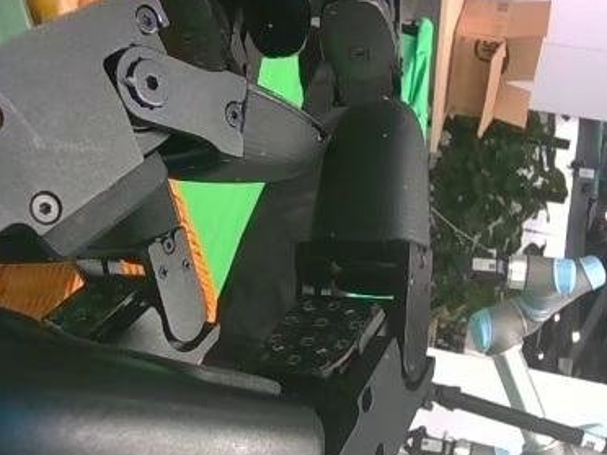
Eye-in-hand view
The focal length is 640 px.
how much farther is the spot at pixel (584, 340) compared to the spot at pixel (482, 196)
0.81 m
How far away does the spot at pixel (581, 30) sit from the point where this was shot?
2.31 m
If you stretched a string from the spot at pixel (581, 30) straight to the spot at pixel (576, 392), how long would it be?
1.32 m
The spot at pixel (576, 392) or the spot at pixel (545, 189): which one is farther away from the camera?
The spot at pixel (545, 189)
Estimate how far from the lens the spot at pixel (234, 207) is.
0.73 m
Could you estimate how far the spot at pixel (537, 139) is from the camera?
4.21 m
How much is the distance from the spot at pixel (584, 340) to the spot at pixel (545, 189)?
1.50 m
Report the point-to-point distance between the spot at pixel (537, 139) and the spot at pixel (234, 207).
3.89 m
